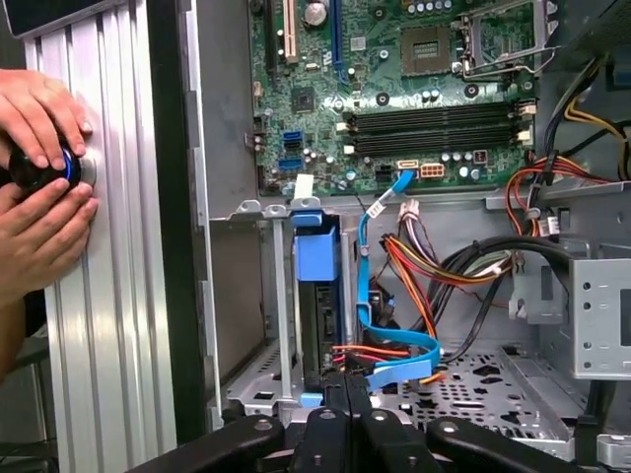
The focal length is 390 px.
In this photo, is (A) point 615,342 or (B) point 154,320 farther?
(B) point 154,320

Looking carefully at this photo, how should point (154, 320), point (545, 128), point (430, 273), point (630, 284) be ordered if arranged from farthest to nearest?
point (154, 320)
point (545, 128)
point (430, 273)
point (630, 284)

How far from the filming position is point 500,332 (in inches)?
14.01

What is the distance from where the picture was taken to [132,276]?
43.6 centimetres

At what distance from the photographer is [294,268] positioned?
237mm

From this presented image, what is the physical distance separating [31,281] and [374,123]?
1.347 feet

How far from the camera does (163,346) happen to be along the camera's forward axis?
431 mm

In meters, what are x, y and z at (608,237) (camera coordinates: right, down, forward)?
(0.170, -0.002, 0.223)

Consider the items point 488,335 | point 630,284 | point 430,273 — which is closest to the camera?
point 630,284

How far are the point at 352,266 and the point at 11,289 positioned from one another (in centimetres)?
41.3

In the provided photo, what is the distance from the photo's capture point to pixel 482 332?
0.358 meters

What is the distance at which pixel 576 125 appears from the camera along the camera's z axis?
330mm

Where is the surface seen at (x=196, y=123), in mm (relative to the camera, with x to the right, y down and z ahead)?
(-68, -68, 224)

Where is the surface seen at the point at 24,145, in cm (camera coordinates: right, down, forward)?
(-29.2, -9.6, 38.6)

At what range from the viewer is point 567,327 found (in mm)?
291

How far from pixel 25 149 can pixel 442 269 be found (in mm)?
415

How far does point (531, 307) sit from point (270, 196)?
9.66 inches

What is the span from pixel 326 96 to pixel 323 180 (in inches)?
3.08

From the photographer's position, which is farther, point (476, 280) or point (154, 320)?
point (154, 320)

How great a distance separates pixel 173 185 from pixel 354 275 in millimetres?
125

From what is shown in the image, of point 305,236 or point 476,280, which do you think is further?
point 476,280

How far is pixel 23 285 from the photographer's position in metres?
0.435

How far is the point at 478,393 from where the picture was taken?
0.912 ft
